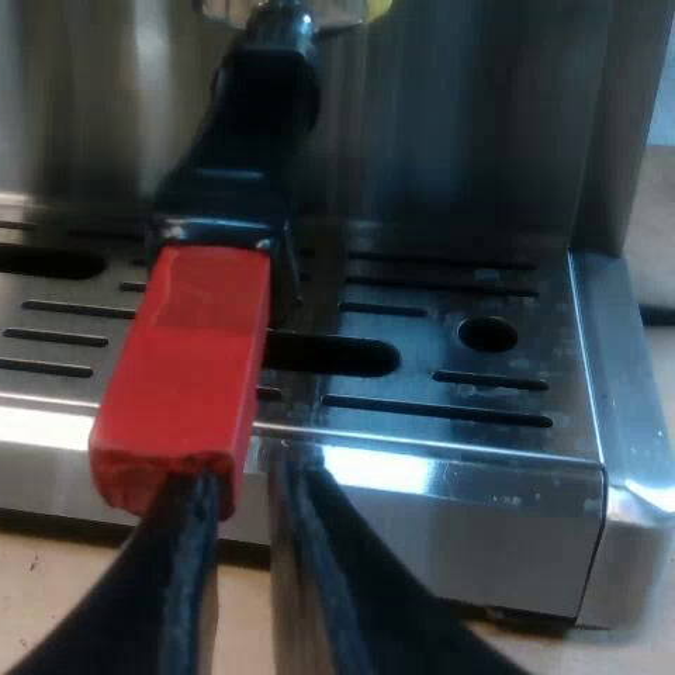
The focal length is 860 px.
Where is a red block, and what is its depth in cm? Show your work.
Location: (179, 400)
Edges: (118, 366), (254, 394)
Size in pixels = sqrt((254 - 118)^2 + (394 - 366)^2) = 139 px
Physical size: about 2.2 cm
Distance = focal length * physical size / size in pixels = 860 * 2.2 / 139 = 13.6 cm
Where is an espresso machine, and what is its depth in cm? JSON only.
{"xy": [457, 362], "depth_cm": 27.1}
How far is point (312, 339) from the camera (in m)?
0.284
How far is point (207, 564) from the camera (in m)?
0.095
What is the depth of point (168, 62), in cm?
30.8
